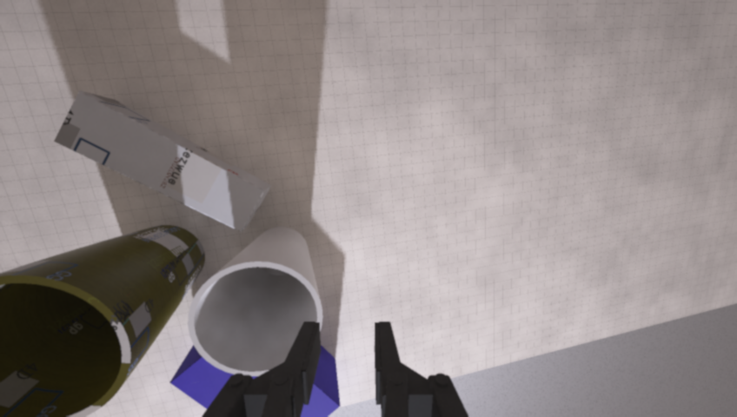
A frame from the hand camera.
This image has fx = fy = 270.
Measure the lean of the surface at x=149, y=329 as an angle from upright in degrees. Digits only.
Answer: 4
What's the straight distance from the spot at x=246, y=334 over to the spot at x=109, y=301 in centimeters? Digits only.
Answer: 8
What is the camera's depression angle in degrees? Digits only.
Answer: 74
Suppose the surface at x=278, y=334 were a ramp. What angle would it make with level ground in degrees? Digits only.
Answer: 84
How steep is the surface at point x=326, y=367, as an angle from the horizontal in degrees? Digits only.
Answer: 90
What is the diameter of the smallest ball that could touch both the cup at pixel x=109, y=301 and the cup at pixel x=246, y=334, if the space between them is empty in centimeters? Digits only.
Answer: 2
